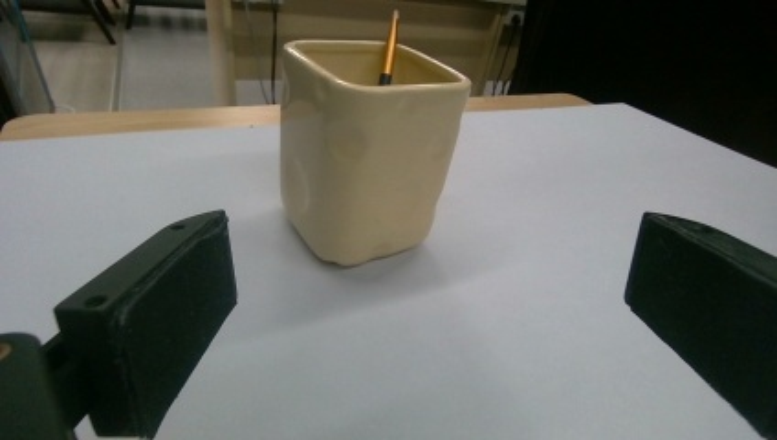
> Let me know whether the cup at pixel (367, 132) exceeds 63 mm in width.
yes
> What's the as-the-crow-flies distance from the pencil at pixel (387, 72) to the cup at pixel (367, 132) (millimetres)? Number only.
82
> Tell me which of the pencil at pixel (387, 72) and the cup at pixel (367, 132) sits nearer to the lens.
cup
